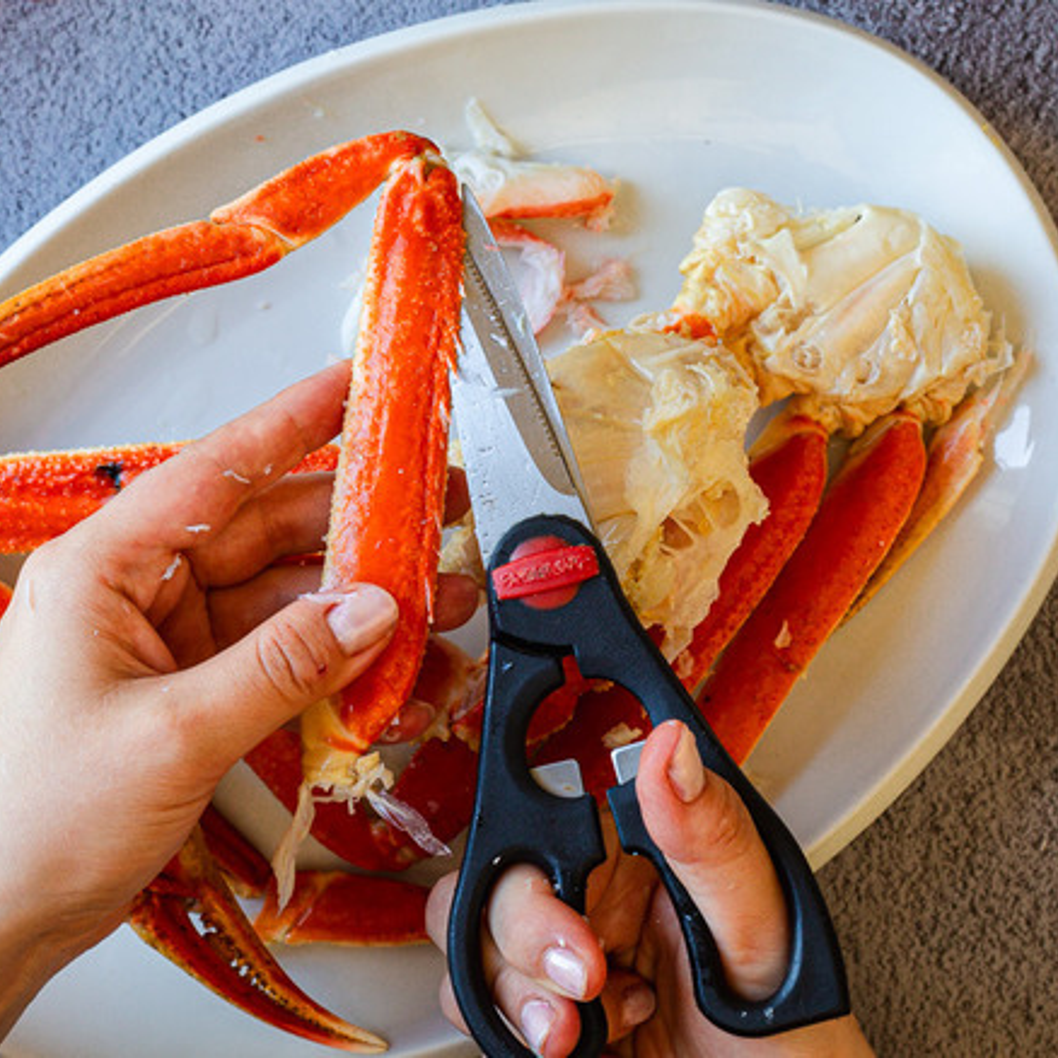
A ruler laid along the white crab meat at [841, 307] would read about 3.4 inches.
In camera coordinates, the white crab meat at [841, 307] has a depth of 16.4 inches.
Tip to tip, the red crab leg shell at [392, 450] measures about 5.5 inches.
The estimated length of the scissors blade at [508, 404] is 2.9 inches.
